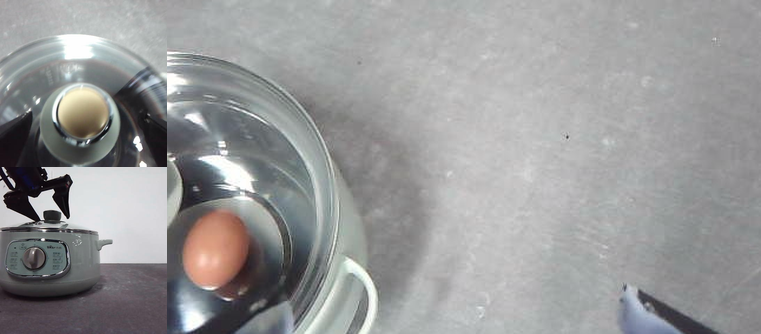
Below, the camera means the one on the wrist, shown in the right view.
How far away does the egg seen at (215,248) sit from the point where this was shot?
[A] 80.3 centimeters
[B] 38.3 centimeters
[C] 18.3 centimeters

B

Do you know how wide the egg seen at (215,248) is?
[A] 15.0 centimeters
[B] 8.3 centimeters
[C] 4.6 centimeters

C

